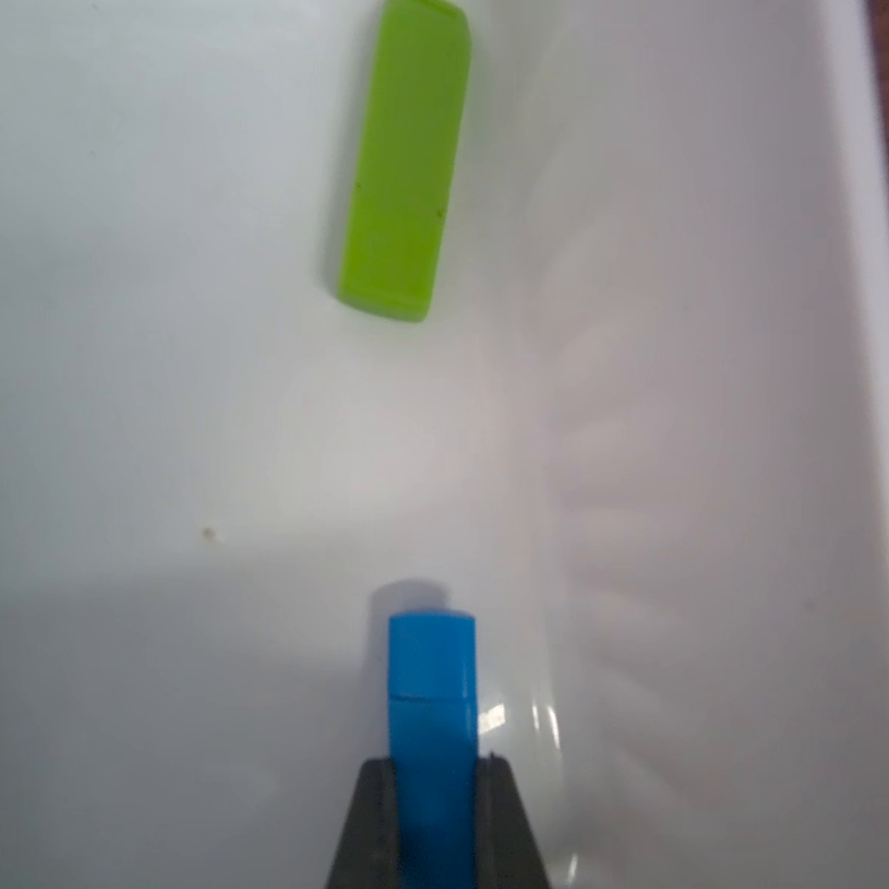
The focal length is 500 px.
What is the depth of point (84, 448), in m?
0.092
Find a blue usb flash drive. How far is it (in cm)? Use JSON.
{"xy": [432, 638], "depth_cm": 9.3}
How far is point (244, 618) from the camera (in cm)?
9.8
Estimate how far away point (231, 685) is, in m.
0.098
